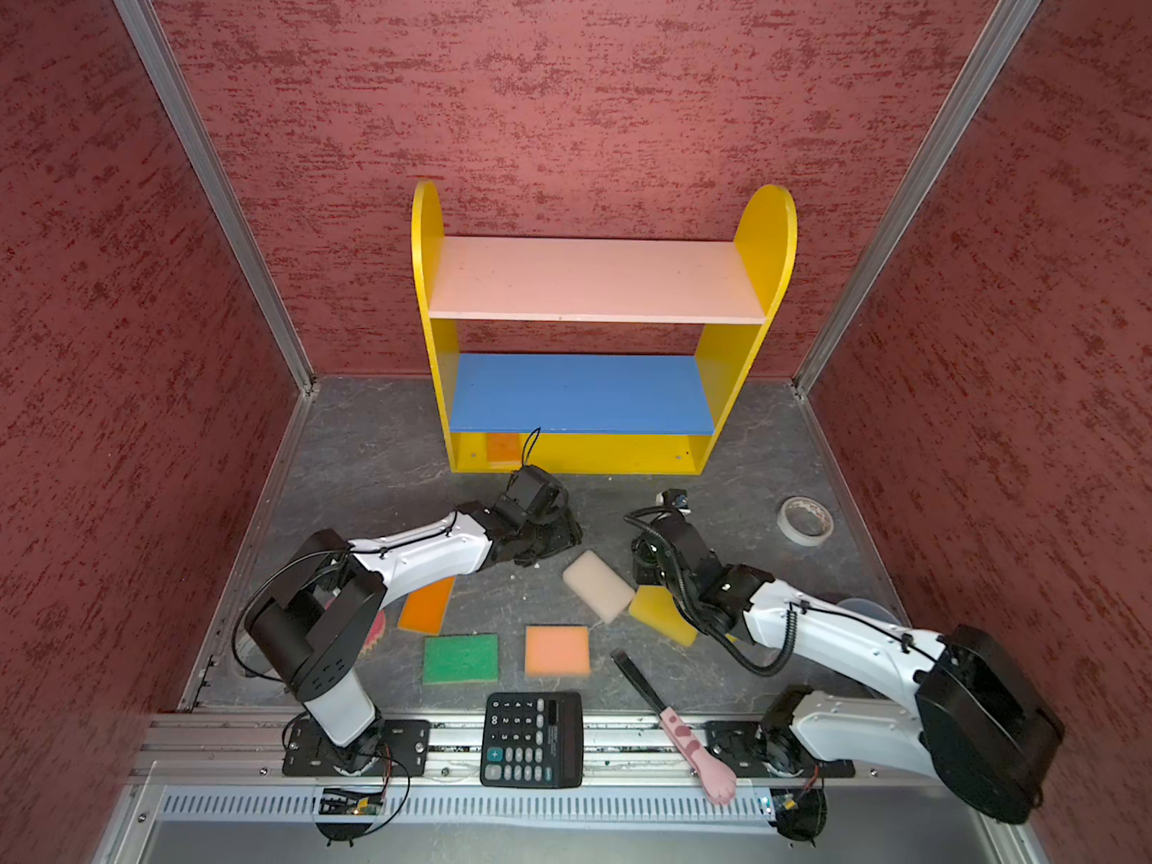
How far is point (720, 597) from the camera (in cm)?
62.3
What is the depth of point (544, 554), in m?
0.805
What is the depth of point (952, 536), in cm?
83.9
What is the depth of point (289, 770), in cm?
72.9
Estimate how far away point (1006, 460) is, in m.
0.743
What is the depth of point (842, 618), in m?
0.525
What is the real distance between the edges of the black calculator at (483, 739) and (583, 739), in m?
0.143
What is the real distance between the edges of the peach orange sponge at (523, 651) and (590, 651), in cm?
10.7
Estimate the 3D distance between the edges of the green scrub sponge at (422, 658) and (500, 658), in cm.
12.3
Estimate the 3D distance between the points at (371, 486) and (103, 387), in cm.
47.2
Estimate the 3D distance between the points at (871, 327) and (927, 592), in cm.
50.7
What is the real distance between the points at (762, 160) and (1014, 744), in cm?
84.5
